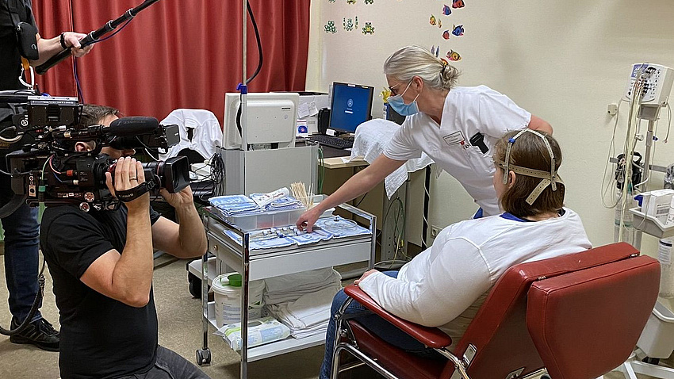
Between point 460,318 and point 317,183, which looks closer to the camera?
point 460,318

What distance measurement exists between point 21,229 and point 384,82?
2.26 meters

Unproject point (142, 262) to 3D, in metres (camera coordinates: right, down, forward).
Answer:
(-0.44, 0.16, 1.38)

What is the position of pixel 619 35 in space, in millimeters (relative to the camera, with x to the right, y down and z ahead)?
(1180, -644, 2557)

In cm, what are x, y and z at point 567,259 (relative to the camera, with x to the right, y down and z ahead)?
(53, 16, 141)

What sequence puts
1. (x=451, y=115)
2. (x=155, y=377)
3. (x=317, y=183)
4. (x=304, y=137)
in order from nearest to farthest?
(x=155, y=377), (x=451, y=115), (x=317, y=183), (x=304, y=137)

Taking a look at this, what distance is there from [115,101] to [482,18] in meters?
2.25

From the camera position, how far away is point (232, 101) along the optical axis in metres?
2.62

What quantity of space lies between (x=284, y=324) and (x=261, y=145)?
0.79m

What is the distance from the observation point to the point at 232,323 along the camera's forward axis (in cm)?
232

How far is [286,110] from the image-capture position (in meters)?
2.66

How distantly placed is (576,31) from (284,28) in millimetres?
2253

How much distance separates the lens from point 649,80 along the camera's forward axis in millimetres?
2252

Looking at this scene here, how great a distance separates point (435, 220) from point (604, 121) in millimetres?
1202

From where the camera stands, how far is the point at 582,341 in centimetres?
137

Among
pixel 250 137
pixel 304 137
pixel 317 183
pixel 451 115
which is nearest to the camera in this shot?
pixel 451 115

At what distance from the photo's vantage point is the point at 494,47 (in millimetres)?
3111

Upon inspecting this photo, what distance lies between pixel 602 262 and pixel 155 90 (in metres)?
3.15

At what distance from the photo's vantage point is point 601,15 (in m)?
2.61

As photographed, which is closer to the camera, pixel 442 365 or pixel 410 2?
pixel 442 365

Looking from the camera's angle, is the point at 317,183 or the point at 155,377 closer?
the point at 155,377

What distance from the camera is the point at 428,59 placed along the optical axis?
216 cm

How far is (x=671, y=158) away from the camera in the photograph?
2477 mm
